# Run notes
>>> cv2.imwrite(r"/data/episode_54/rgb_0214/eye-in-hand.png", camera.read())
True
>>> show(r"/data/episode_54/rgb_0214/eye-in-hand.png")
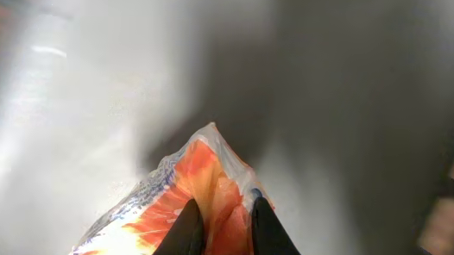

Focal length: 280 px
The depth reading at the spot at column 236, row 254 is 8 cm.
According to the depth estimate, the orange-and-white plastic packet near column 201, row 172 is 10 cm from the camera.
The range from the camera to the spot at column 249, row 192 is 9 cm.
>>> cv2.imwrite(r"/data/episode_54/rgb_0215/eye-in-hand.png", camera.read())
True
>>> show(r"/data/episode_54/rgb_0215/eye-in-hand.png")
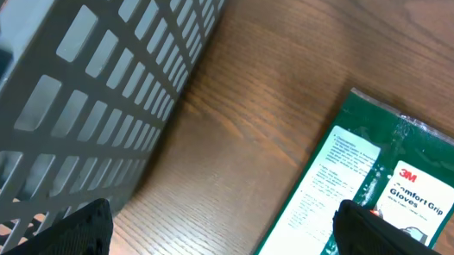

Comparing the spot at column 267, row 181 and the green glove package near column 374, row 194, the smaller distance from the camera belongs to the green glove package near column 374, row 194.
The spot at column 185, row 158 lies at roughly 35 cm from the camera.
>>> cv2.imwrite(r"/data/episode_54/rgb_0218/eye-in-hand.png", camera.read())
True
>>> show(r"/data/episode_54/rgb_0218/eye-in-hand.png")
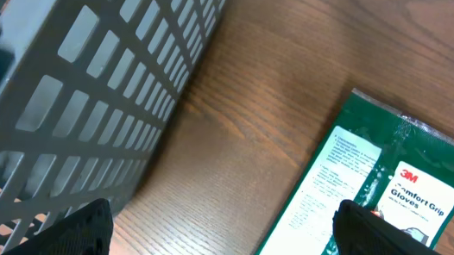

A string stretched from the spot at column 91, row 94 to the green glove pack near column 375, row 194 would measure 27 cm.
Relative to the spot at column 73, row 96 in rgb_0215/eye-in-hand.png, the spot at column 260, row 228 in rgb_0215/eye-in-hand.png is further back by 18 cm.
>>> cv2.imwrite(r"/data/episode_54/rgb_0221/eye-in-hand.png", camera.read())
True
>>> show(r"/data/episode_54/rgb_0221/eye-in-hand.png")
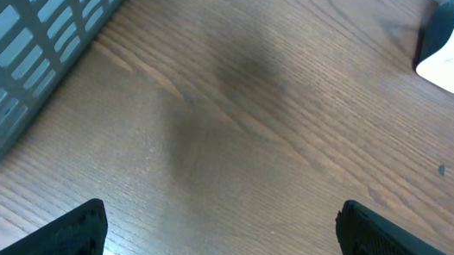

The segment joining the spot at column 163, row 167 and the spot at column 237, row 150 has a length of 8 cm.
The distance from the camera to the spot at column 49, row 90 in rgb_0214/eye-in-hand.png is 14 cm.
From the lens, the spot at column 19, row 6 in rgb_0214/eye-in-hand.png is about 14 cm away.
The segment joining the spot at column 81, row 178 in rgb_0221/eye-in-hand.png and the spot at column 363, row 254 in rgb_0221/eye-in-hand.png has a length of 25 cm.
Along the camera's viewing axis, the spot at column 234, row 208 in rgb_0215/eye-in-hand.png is 33 cm out.
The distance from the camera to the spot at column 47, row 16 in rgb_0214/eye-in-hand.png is 14 cm.
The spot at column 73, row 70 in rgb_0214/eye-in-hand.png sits 14 cm from the camera.
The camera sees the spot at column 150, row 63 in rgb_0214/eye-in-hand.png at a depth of 14 cm.
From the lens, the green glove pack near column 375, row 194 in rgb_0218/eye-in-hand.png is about 28 cm away.
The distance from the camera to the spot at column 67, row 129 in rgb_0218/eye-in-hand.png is 16 cm.
